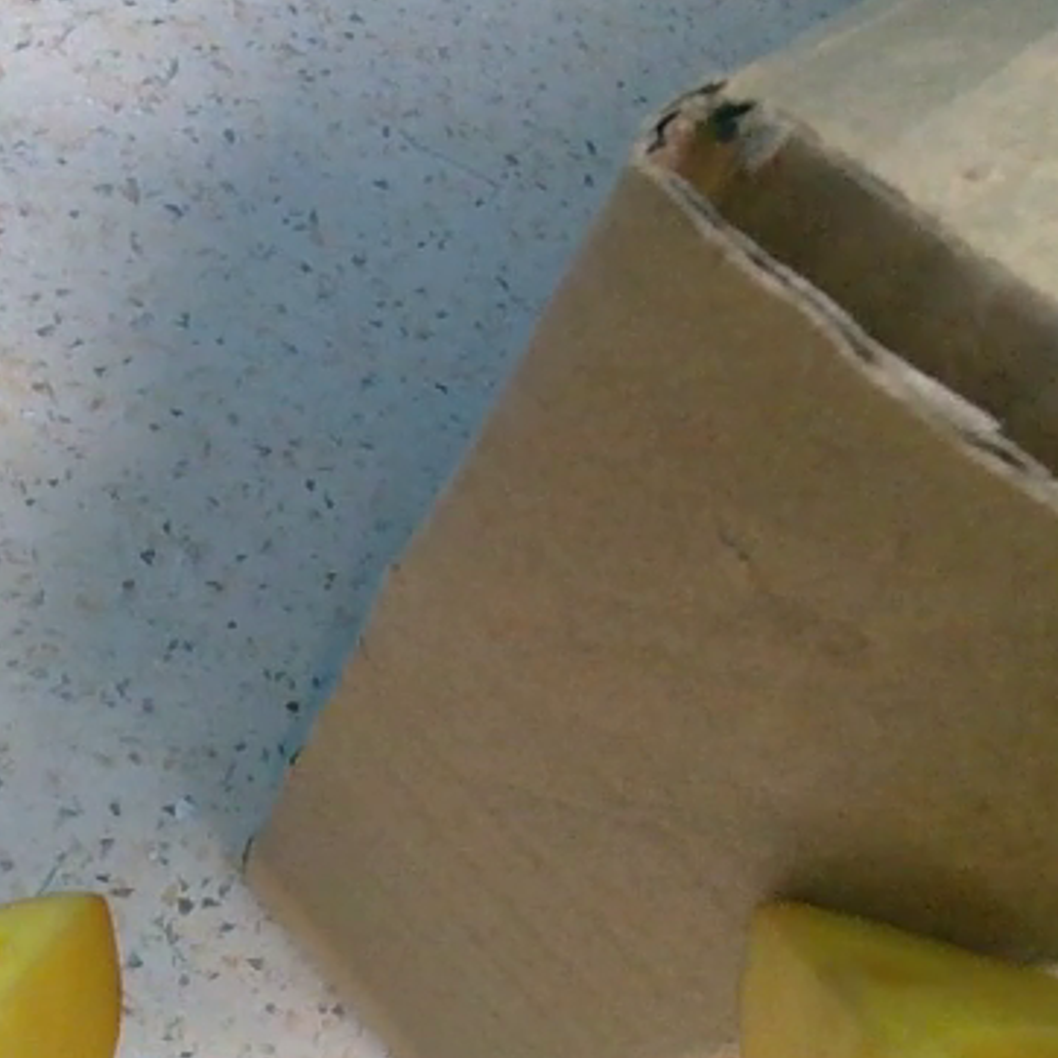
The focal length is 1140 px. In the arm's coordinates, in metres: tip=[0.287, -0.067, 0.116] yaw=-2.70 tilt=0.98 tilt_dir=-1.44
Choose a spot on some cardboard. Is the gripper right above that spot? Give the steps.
Cardboard: at (875, 562)
Going straight down, the gripper lands at: (156, 1016)
Offset right in the image ≈ 0.008 m
Offset up in the image ≈ 0.019 m
Image right, in the arm's axes = (cos(yaw), sin(yaw)) = (cos(-2.70), sin(-2.70)) = (-0.904, -0.427)
Image up, in the arm's axes = (-sin(yaw), cos(yaw)) = (0.427, -0.904)
Move = offset right × image right + offset up × image up = 0.008 × (-0.904, -0.427) + 0.019 × (0.427, -0.904) = (0.001, -0.021) m
New position = tip + move = (0.287, -0.067) + (0.001, -0.021) = (0.288, -0.088) m
Distance to move = √(0.001² + (-0.021)²) = 0.021 m
Lined up (within 0.02 m)? 0.021 ≥ 0.02, so no
